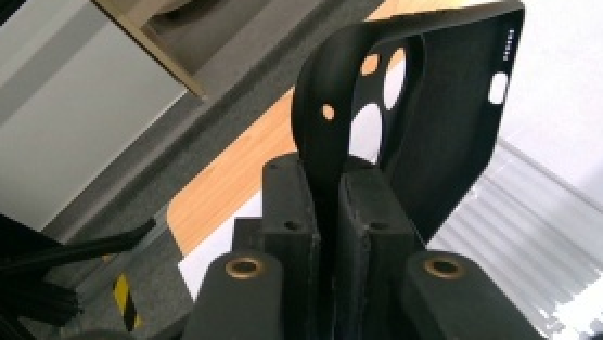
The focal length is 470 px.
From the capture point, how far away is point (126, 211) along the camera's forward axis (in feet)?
4.909

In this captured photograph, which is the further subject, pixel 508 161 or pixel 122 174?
pixel 122 174

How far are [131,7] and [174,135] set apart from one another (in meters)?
0.437

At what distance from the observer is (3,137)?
1.274m

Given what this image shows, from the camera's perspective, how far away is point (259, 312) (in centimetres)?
6.2

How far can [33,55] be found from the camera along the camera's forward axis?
1191 millimetres

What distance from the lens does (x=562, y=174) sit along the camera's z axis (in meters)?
0.332

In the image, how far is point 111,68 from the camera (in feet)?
4.364

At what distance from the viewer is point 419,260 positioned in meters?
0.074

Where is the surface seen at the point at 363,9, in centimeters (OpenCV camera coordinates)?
(18.4, -48.5, 143.0)

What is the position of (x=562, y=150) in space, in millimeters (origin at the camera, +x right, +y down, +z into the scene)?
(181, -14, 339)

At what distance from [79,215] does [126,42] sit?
62.6cm

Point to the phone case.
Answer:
[428, 111]

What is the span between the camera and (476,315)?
0.205 ft

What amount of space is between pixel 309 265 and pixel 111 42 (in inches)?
54.05

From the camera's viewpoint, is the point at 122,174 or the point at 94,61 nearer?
the point at 94,61

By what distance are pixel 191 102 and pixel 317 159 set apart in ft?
5.016

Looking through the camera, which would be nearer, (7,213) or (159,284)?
(159,284)
